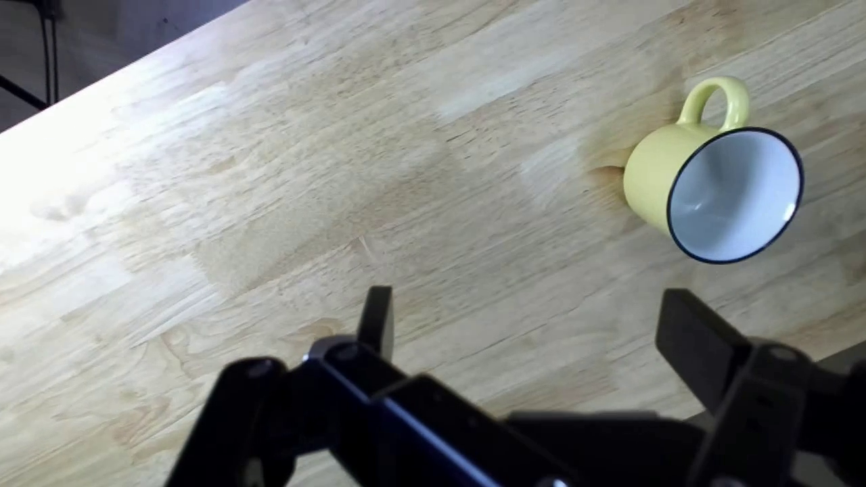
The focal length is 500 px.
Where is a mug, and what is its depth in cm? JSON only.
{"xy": [711, 178], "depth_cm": 40.6}
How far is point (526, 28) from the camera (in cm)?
37.3
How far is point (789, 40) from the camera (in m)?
0.39
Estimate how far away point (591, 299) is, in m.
0.45
